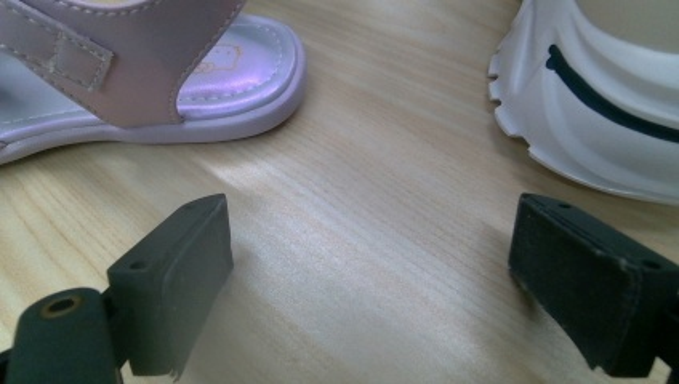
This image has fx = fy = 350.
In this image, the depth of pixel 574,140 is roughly 9.7 centimeters.
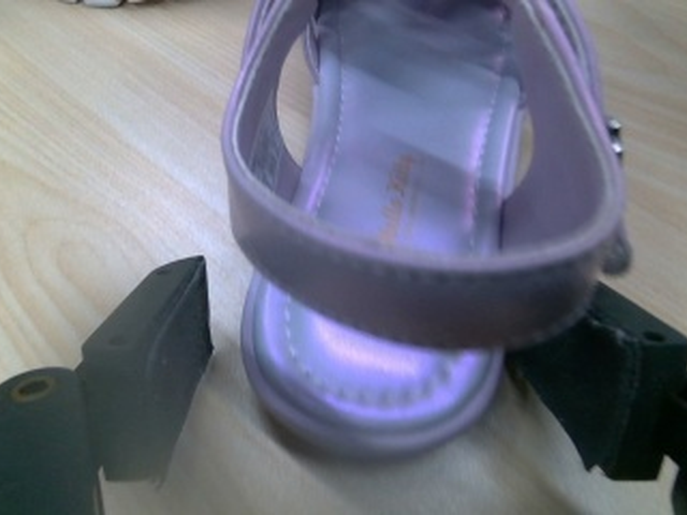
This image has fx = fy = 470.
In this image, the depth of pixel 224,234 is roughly 12.5 centimeters.
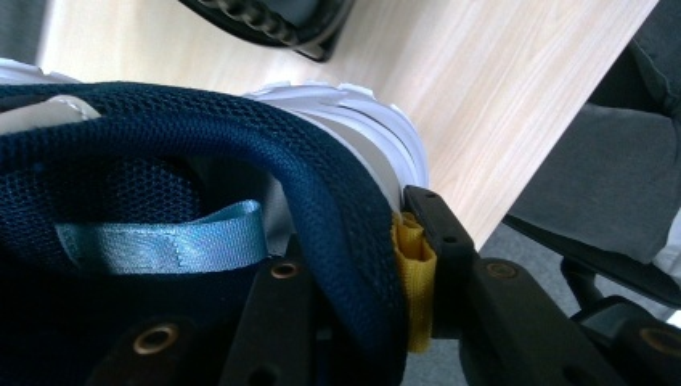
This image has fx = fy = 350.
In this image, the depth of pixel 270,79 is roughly 40.2 centimeters.
